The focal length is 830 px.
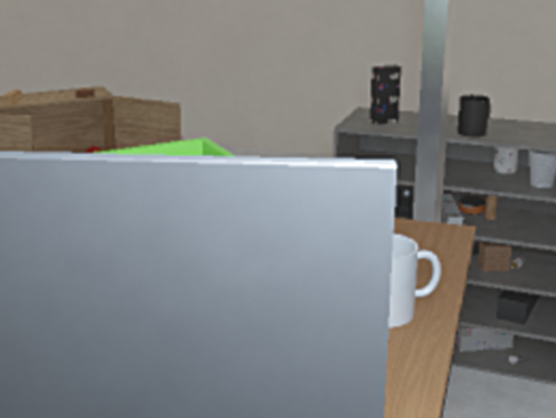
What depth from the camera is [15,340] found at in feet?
1.37

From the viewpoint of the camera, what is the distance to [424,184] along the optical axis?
225.2 centimetres

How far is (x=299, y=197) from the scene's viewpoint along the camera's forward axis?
377 mm

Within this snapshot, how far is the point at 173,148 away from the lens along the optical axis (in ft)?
3.78

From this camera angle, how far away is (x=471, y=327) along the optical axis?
2737 millimetres
